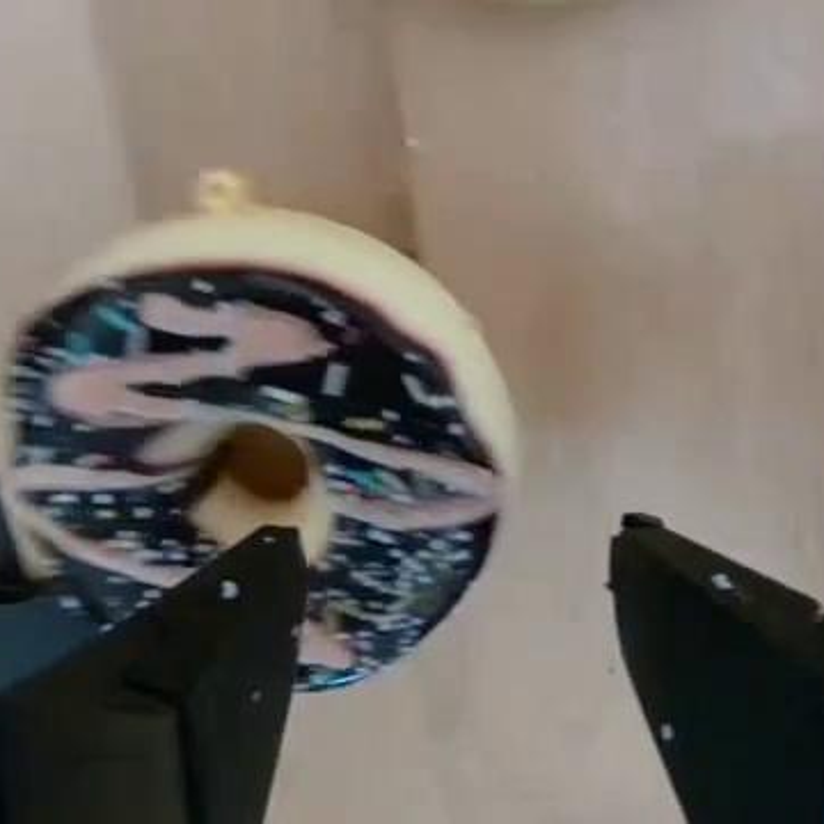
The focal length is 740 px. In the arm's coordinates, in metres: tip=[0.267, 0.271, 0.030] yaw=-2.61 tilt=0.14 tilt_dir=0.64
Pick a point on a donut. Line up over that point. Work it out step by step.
Donut: pixel (257, 461)
Where the gripper would land: (458, 529)
Gap right in the picture ≈ -0.034 m
Gap up in the picture ≈ 0.005 m
Picture right, in the arm's axes = (cos(yaw), sin(yaw)) = (cos(-2.61), sin(-2.61)) = (-0.862, -0.507)
Picture up, in the arm's axes = (-sin(yaw), cos(yaw)) = (0.507, -0.862)
Move = gap right × picture right + gap up × picture up = -0.034 × (-0.862, -0.507) + 0.005 × (0.507, -0.862) = (0.032, 0.013) m
Target = tip + move = (0.267, 0.271) + (0.032, 0.013) = (0.299, 0.284) m
Length of the move = √(0.032² + 0.013²) = 0.035 m
Already lined up (within 0.02 m)? 0.035 ≥ 0.02, so no
